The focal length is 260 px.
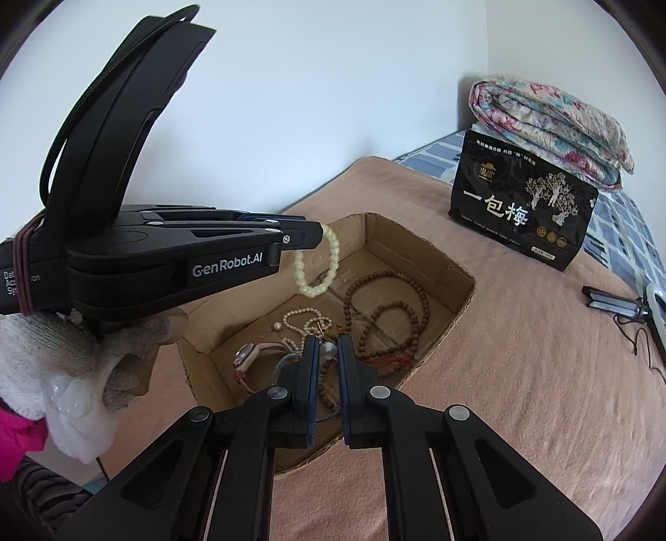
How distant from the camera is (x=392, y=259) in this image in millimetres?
309

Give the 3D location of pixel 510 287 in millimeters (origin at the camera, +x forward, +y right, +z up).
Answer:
(283, 246, -14)

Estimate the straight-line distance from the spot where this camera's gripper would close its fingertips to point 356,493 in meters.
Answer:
0.150

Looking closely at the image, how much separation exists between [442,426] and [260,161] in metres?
0.408

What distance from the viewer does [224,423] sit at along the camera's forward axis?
0.065 meters

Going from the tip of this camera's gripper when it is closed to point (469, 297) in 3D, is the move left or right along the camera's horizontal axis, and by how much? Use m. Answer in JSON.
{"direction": "right", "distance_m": 0.128}

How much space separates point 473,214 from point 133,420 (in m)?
0.551

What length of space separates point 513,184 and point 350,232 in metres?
0.259

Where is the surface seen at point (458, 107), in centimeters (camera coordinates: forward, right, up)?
(76.4, 52.5, 67.7)

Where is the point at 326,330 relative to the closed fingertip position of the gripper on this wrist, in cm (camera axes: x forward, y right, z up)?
(13.4, -0.3, -1.9)

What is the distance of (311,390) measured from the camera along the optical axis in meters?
0.080

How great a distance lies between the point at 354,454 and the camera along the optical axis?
18.2cm

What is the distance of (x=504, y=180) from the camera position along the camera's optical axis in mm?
291

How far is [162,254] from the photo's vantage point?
59mm

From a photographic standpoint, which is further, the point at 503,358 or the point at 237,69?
the point at 237,69

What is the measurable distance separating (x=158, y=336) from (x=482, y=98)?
1108 millimetres

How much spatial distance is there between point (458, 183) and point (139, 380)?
0.426 m

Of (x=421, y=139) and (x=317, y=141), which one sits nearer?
(x=317, y=141)

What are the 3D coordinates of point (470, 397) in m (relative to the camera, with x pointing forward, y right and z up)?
(0.201, 0.138, -0.117)

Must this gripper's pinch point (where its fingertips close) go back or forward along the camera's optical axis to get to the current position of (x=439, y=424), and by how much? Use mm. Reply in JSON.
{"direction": "back", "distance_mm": 65}

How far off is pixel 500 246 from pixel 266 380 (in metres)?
0.379

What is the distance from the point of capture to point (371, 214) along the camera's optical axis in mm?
299

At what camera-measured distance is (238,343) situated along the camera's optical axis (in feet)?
0.857

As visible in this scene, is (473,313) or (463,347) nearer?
(463,347)

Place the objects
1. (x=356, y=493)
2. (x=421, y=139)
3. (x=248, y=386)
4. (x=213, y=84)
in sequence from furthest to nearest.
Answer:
(x=421, y=139) > (x=213, y=84) > (x=248, y=386) > (x=356, y=493)

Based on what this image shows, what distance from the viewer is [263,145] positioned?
35.6cm

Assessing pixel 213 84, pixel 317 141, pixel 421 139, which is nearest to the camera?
pixel 213 84
